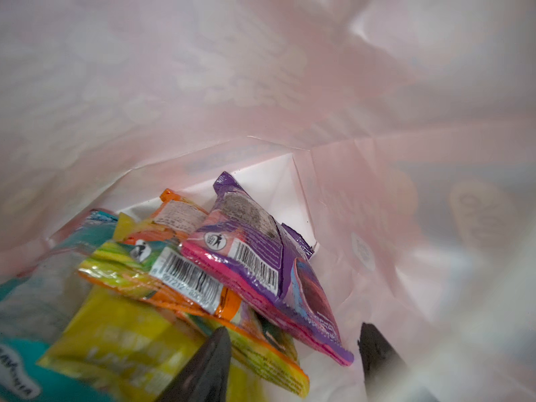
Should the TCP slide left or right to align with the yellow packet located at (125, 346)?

left

